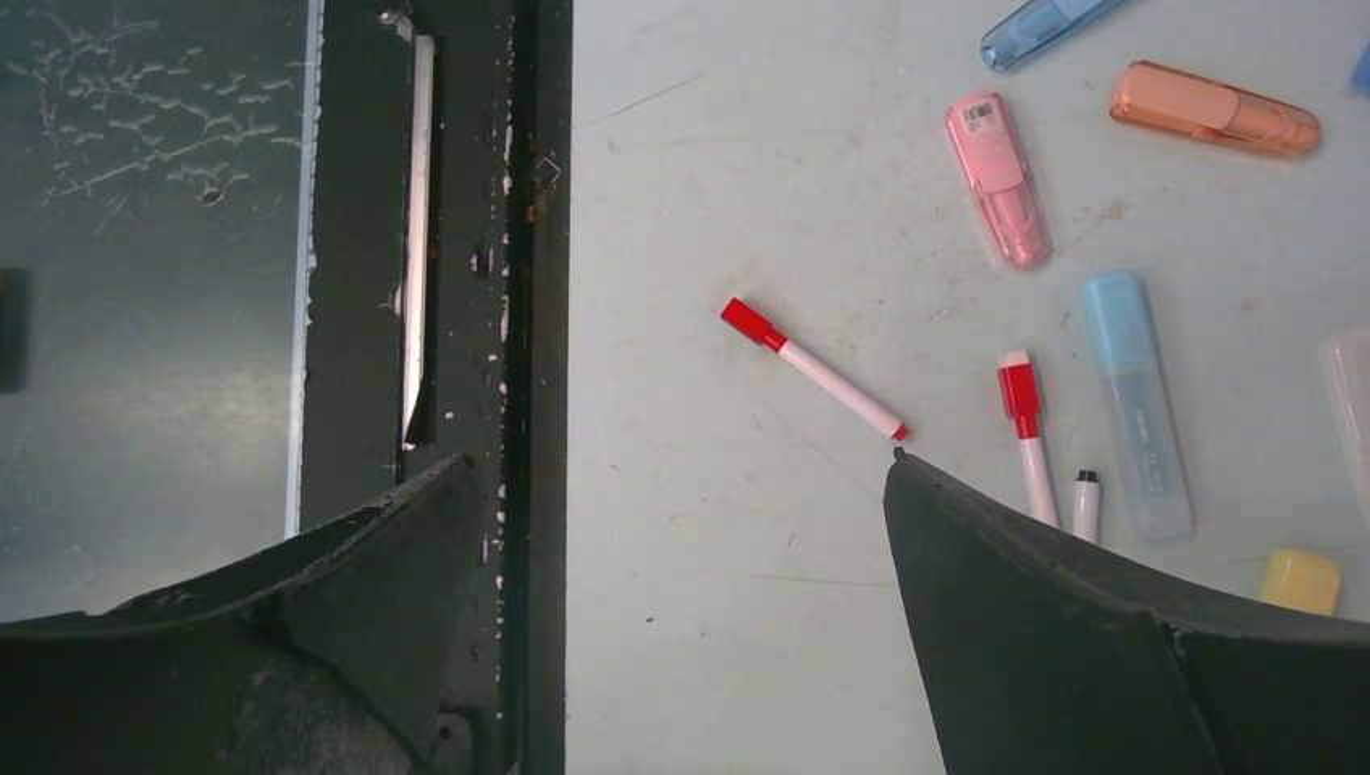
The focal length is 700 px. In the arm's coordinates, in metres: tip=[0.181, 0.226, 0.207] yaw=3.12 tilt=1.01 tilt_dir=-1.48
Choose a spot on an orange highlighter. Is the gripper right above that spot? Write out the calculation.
Orange highlighter: pixel (1167, 100)
Spot straight below the gripper: (753, 463)
Gap right in the image ~ 0.190 m
Gap up in the image ~ 0.162 m
Image right, in the arm's axes = (cos(yaw), sin(yaw)) = (cos(3.12), sin(3.12)) = (-1.000, 0.022)
Image up, in the arm's axes = (-sin(yaw), cos(yaw)) = (-0.022, -1.000)
Move = gap right * image right + gap up * image up = 0.190 * (-1.000, 0.022) + 0.162 * (-0.022, -1.000) = (-0.194, -0.158) m
Target = tip + move = (0.181, 0.226) + (-0.194, -0.158) = (-0.013, 0.068) m
Distance to move = sqrt((-0.194)**2 + (-0.158)**2) = 0.250 m
Lined up (within 0.02 m)? 0.250 >= 0.02, so no
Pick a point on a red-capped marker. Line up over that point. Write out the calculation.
Red-capped marker: pixel (743, 318)
Spot straight below the gripper: (753, 463)
Gap right in the image ~ -0.003 m
Gap up in the image ~ 0.069 m
Image right, in the arm's axes = (cos(yaw), sin(yaw)) = (cos(3.12), sin(3.12)) = (-1.000, 0.022)
Image up, in the arm's axes = (-sin(yaw), cos(yaw)) = (-0.022, -1.000)
Move = gap right * image right + gap up * image up = -0.003 * (-1.000, 0.022) + 0.069 * (-0.022, -1.000) = (0.001, -0.069) m
Target = tip + move = (0.181, 0.226) + (0.001, -0.069) = (0.182, 0.157) m
Distance to move = sqrt(0.001**2 + (-0.069)**2) = 0.069 m
Lined up before the move (within 0.02 m)? 0.069 >= 0.02, so no
